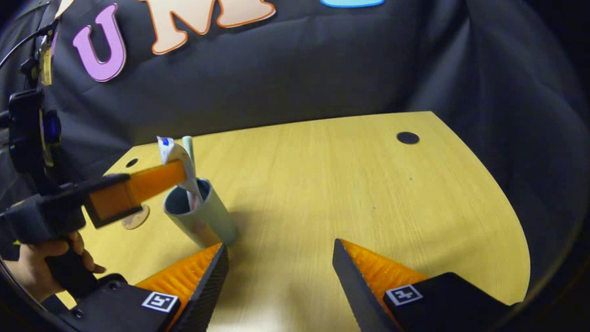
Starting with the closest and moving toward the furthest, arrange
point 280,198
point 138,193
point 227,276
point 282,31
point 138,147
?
1. point 138,193
2. point 227,276
3. point 280,198
4. point 282,31
5. point 138,147

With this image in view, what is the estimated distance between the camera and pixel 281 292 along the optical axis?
215 mm

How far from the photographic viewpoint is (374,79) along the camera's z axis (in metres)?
0.48

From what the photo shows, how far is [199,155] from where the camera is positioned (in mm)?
546

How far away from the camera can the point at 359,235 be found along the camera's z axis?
10.41 inches

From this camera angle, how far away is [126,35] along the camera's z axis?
0.36 metres

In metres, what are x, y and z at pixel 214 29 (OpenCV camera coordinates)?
(-0.204, -0.403, 0.410)

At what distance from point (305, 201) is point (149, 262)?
30.3cm

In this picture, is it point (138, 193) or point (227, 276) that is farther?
point (227, 276)

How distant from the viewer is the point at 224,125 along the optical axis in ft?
2.02

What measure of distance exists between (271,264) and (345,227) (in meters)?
0.12

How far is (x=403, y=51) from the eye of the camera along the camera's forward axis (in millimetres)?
416

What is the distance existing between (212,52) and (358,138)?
17.88 inches

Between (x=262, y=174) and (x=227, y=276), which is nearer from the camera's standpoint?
(x=227, y=276)

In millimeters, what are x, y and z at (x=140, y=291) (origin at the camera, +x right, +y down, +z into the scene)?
(-72, 70, 62)

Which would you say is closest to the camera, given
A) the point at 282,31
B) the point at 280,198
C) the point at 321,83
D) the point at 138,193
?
the point at 138,193

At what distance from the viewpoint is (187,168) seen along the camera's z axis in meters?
0.22

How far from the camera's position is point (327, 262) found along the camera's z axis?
24.1 cm

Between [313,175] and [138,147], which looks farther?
[138,147]

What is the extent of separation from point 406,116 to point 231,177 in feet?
1.57

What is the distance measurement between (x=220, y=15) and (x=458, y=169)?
2.201 feet

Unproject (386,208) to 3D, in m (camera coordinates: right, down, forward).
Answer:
(0.138, 0.074, 0.289)

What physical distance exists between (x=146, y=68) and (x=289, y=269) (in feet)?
2.32
